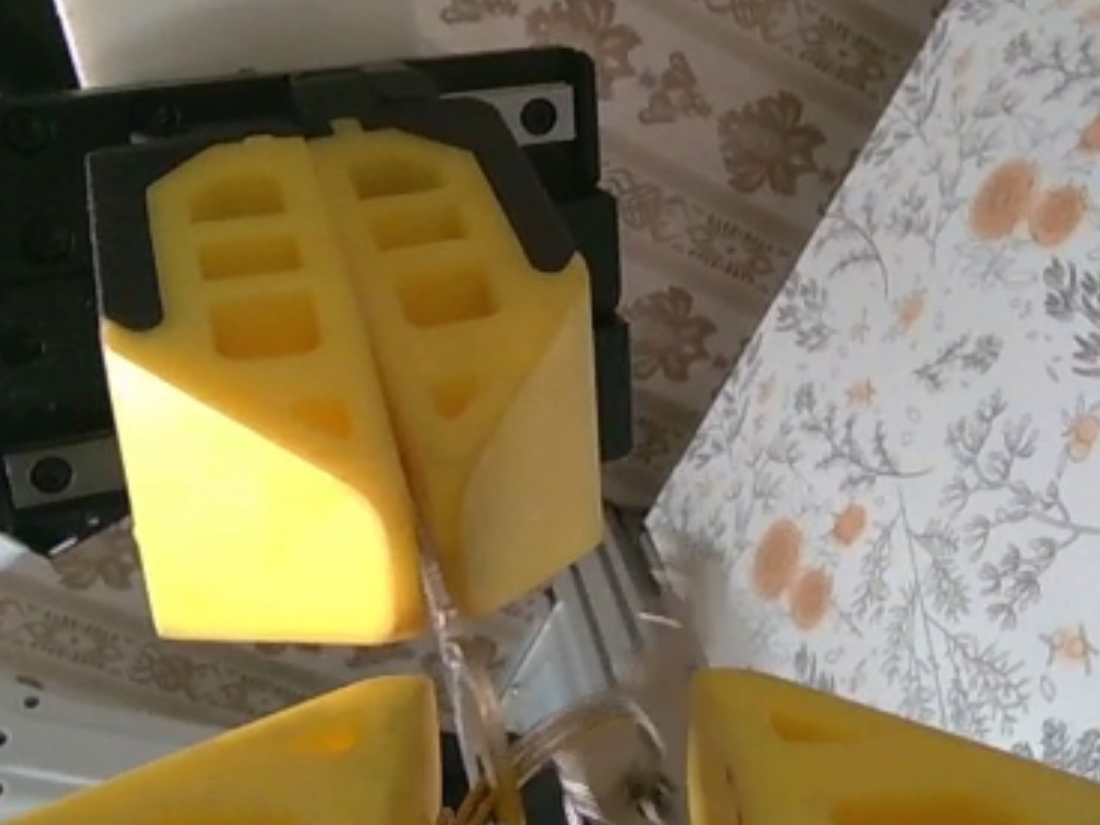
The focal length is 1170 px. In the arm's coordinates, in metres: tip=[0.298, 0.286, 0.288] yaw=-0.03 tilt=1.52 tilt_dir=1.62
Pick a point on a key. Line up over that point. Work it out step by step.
Key: pixel (446, 617)
Going straight down, the gripper lands: right of the picture
Offset right in the picture ≈ -0.003 m
Offset up in the picture ≈ 0.010 m
Picture right, in the arm's axes = (cos(yaw), sin(yaw)) = (cos(-0.03), sin(-0.03)) = (1.000, -0.030)
Picture up, in the arm's axes = (-sin(yaw), cos(yaw)) = (0.030, 1.000)
Move = offset right × picture right + offset up × picture up = -0.003 × (1.000, -0.030) + 0.010 × (0.030, 1.000) = (-0.003, 0.010) m
New position = tip + move = (0.298, 0.286) + (-0.003, 0.010) = (0.295, 0.296) m
Distance to move = √((-0.003)² + 0.010²) = 0.010 m
Lined up already (within 0.02 m)? 0.010 < 0.02, so yes
